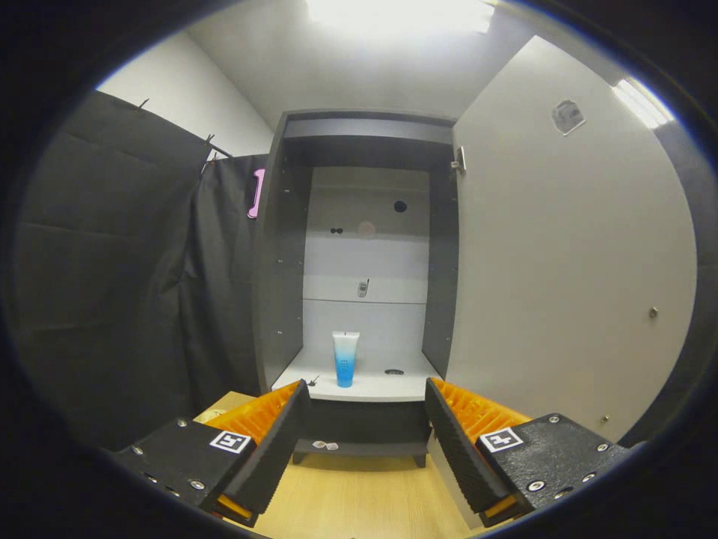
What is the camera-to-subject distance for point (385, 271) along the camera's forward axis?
66.2cm

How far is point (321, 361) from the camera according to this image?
559 mm

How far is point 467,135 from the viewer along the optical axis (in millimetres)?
341

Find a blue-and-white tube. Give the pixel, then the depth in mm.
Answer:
(345, 359), 431 mm

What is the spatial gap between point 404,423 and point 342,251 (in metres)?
0.555

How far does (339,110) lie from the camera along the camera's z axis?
0.410 m

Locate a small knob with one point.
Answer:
(653, 313)

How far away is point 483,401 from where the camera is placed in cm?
9.4

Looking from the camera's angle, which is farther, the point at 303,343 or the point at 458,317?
the point at 303,343

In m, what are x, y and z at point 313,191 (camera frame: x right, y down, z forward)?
(-0.137, -0.264, 0.682)

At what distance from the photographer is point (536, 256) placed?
0.206m

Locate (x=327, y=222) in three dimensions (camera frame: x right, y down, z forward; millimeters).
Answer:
(-88, -151, 676)

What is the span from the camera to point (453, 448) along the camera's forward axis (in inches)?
2.81

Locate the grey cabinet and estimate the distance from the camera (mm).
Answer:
(366,127), 422 mm

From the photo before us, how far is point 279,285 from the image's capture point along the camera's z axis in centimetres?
47.7

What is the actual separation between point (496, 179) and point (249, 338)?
1.020m

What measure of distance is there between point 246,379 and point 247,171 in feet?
3.756

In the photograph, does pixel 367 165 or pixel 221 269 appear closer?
pixel 367 165

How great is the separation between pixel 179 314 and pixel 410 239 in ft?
3.163

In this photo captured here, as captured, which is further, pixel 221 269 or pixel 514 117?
pixel 221 269

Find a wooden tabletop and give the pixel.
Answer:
(359, 501)
